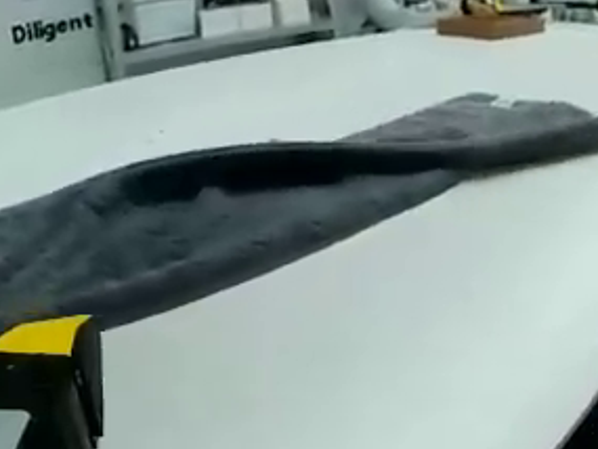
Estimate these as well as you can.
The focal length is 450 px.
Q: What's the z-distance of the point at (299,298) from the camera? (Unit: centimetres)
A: 27.3 centimetres
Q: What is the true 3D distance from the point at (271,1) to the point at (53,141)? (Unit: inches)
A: 91.7 inches
